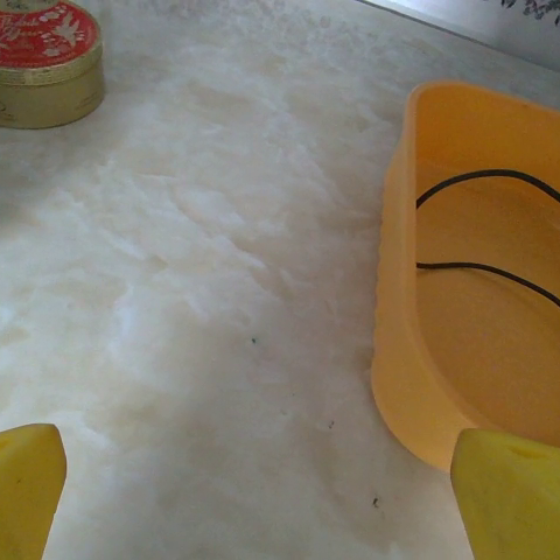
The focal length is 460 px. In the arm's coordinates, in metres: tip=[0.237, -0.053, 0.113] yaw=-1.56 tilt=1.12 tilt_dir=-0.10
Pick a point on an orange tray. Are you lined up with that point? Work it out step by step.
Orange tray: at (476, 352)
Where the gripper would land, going straight down: (196, 532)
Error right in the picture: about 0.143 m
Error up in the picture: about 0.090 m
Picture right, in the arm's axes = (cos(yaw), sin(yaw)) = (cos(-1.56), sin(-1.56)) = (0.011, -1.000)
Picture up, in the arm's axes = (-sin(yaw), cos(yaw)) = (1.000, 0.011)
Move = error right * picture right + error up * picture up = 0.143 * (0.011, -1.000) + 0.090 * (1.000, 0.011) = (0.092, -0.142) m
New position = tip + move = (0.237, -0.053) + (0.092, -0.142) = (0.329, -0.195) m
Distance to move = sqrt(0.092^2 + (-0.142)^2) = 0.169 m
Lined up (within 0.02 m)? 0.169 >= 0.02, so no
